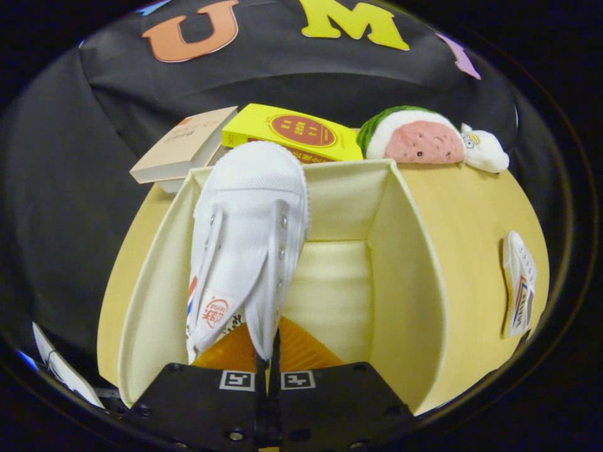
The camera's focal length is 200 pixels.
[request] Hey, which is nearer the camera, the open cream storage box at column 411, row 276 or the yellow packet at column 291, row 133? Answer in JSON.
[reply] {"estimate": "open cream storage box"}
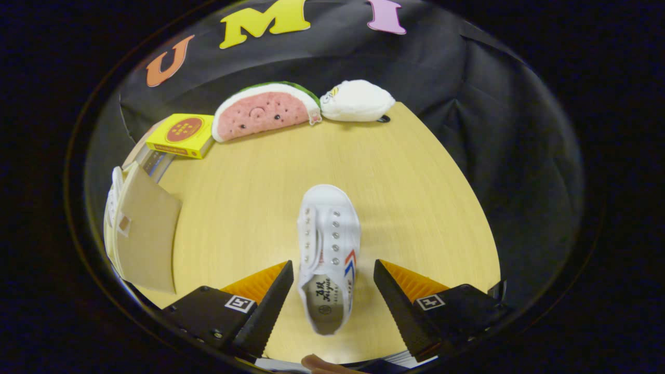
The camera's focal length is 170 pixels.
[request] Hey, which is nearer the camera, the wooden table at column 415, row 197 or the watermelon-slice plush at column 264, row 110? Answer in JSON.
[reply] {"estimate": "wooden table"}
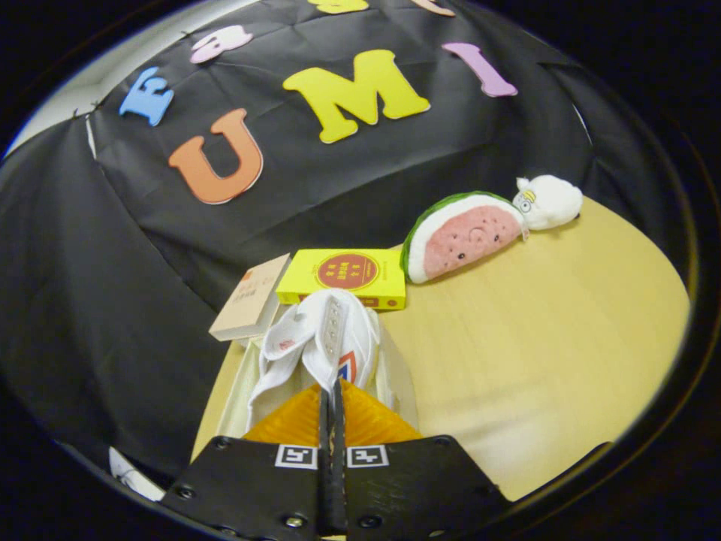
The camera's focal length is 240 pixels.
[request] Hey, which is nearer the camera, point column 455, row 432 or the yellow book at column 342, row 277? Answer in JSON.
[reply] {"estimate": "point column 455, row 432"}
